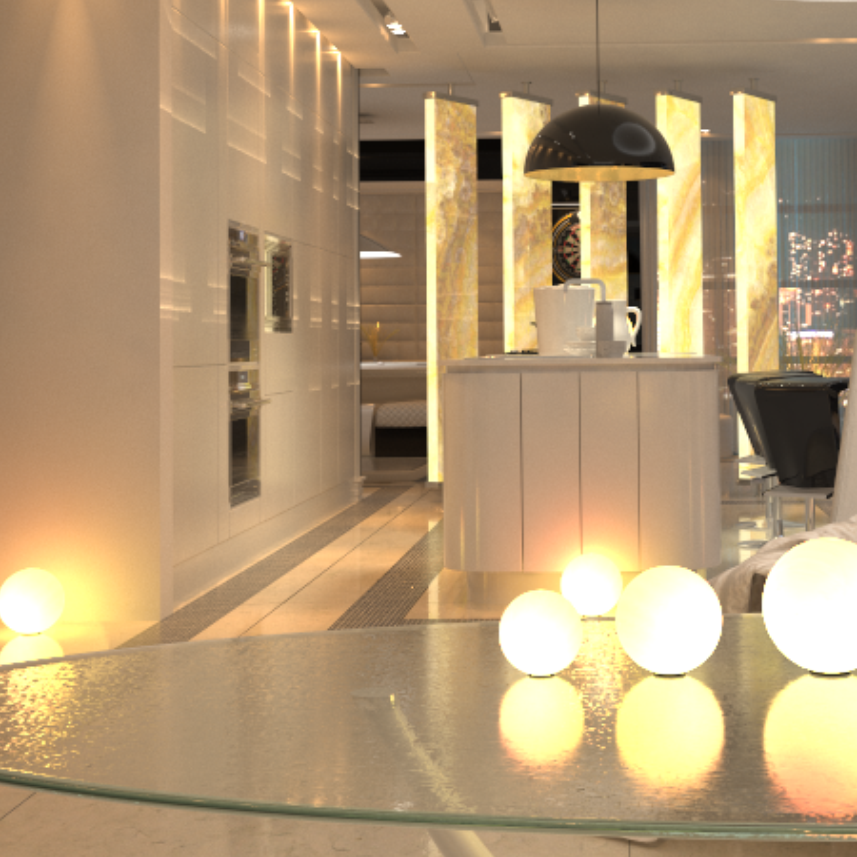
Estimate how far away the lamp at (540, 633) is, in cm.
182.8
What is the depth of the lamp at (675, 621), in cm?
182.7
